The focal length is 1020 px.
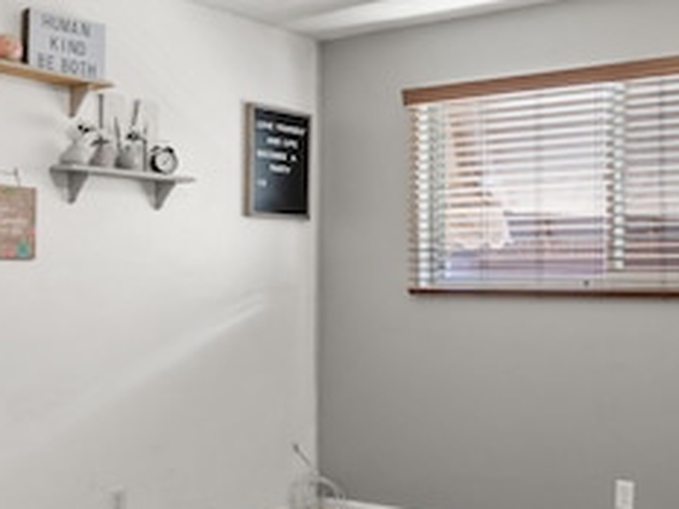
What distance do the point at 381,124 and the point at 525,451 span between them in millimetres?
1684

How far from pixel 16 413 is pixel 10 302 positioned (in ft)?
1.33

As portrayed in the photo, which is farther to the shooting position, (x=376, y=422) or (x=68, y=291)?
(x=376, y=422)

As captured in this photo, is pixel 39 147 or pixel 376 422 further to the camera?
pixel 376 422

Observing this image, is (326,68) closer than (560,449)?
No

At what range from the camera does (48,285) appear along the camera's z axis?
3.93m

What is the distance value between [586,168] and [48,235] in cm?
217

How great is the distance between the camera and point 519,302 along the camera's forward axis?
442 centimetres

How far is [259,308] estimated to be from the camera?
4.80 meters

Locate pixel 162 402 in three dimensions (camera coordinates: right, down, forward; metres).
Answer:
(-0.73, 0.62, 4.34)

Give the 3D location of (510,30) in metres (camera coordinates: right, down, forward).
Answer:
(0.76, -0.99, 4.48)

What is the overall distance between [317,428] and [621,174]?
6.54ft

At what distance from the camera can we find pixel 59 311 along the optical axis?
13.0 feet

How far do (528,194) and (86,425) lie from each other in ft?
6.76

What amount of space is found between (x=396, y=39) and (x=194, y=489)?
89.0 inches

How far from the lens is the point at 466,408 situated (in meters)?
4.56

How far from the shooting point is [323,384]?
5.08m

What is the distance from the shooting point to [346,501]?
4974 mm

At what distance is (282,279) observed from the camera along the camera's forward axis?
16.1ft

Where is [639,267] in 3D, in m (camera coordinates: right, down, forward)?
(1.23, 0.05, 4.07)

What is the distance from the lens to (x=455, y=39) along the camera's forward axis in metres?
4.65
